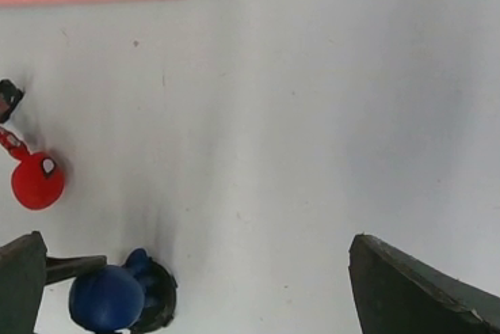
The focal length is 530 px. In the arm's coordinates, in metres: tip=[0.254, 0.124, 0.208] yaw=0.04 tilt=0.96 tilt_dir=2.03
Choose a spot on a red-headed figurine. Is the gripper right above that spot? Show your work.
Red-headed figurine: pixel (35, 182)
Going straight down, the gripper lands at: (361, 196)
Error right in the picture: about -0.235 m
Error up in the picture: about 0.005 m
Picture right, in the arm's axes = (cos(yaw), sin(yaw)) = (cos(0.04), sin(0.04)) = (0.999, 0.040)
Picture up, in the arm's axes = (-sin(yaw), cos(yaw)) = (-0.040, 0.999)
Move = error right * picture right + error up * picture up = -0.235 * (0.999, 0.040) + 0.005 * (-0.040, 0.999) = (-0.235, -0.004) m
Goal = tip + move = (0.254, 0.124) + (-0.235, -0.004) = (0.019, 0.120) m
Distance to move = sqrt((-0.235)^2 + (-0.004)^2) = 0.235 m
Lined up (within 0.02 m)? 0.235 >= 0.02, so no
